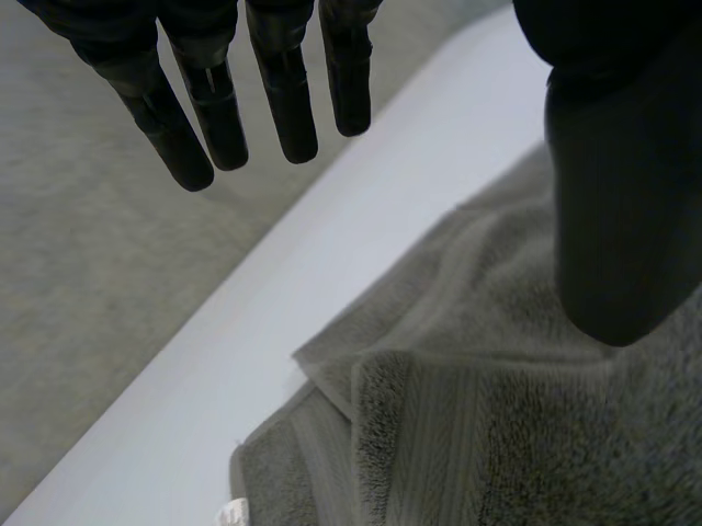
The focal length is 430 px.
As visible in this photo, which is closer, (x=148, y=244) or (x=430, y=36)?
(x=148, y=244)

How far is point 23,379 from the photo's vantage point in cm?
59.0

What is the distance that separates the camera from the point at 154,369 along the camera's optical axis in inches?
25.12

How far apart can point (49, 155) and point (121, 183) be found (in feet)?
0.301

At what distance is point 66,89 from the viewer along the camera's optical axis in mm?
583

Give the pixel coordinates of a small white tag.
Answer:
(233, 513)

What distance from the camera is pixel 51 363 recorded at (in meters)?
0.605

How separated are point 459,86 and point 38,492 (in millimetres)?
872

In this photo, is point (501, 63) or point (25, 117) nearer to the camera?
point (25, 117)

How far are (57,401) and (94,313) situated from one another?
13.4 centimetres

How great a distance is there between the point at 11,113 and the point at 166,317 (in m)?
0.340

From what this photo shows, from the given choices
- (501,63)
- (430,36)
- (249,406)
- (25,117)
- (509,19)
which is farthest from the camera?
(430,36)

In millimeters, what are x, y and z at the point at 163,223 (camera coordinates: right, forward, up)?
(-292, 665, 68)

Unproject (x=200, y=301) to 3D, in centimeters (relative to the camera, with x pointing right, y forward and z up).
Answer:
(-24.8, 70.3, -5.8)

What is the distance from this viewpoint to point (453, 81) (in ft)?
2.417

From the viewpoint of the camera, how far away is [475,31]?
0.842 meters

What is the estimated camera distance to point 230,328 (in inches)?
22.32

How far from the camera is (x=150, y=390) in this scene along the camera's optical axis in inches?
23.17
